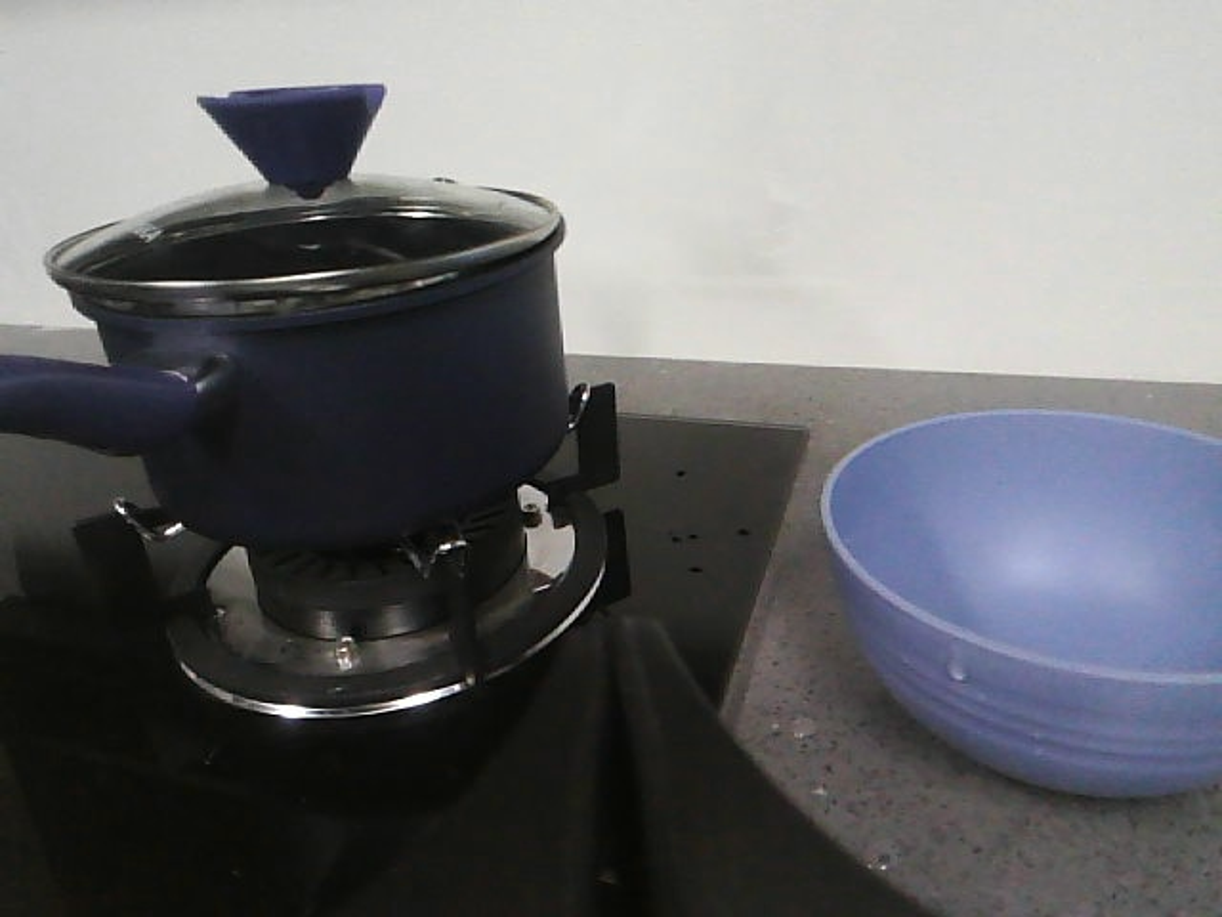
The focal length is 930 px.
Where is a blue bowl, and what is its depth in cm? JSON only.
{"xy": [1028, 554], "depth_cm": 34.5}
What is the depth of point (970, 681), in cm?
23.6
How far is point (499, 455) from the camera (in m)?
0.320
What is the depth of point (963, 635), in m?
0.231
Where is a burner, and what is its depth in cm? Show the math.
Pixel: (277, 639)
Edge pixels: (177, 658), (601, 569)
Size in pixels = sqrt((601 - 177)^2 + (658 - 569)^2) = 433 px
Physical size: about 16.2 cm
Distance = focal length * physical size / size in pixels = 930 * 16.2 / 433 = 34.8 cm
